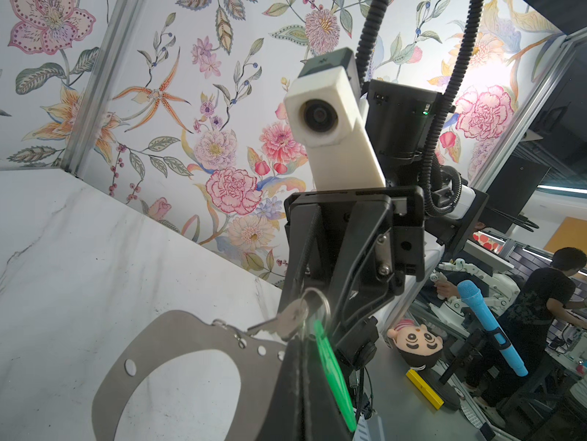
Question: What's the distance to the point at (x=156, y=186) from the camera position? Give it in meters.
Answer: The camera is 0.726 meters from the point at (x=156, y=186).

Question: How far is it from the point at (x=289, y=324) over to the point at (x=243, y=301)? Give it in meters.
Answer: About 0.486 meters apart.

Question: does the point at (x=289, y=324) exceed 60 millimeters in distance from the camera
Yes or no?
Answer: yes

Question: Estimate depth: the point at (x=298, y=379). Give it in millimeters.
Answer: 74 millimeters, roughly.

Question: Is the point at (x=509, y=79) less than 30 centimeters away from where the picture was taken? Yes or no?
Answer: no

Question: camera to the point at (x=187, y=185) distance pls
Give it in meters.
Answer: It's about 0.724 meters away.

